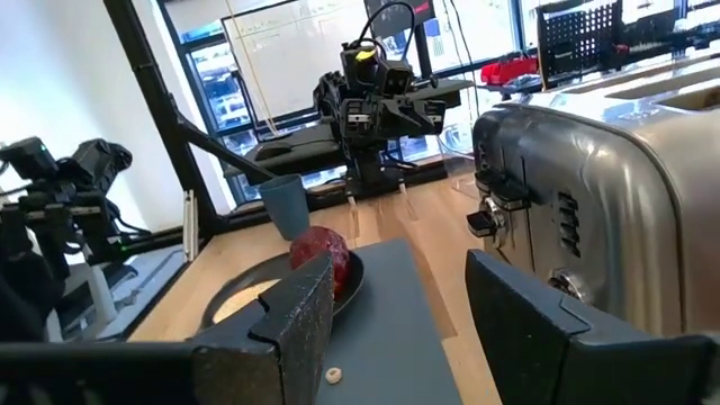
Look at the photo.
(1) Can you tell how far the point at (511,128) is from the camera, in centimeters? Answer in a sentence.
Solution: Along the camera's viewing axis, the point at (511,128) is 28.4 centimeters out.
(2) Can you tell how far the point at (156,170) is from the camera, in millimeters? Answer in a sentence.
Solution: Relative to the camera, the point at (156,170) sits at a depth of 2984 millimeters.
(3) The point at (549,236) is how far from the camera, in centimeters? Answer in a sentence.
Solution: The point at (549,236) sits 25.1 centimeters from the camera.
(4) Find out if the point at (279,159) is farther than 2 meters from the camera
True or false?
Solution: False
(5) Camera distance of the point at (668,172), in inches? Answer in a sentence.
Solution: In camera coordinates, the point at (668,172) has a depth of 6.5 inches.
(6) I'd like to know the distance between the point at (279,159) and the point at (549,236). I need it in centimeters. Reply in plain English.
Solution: Straight-line distance, the point at (279,159) to the point at (549,236): 91.8 centimeters.
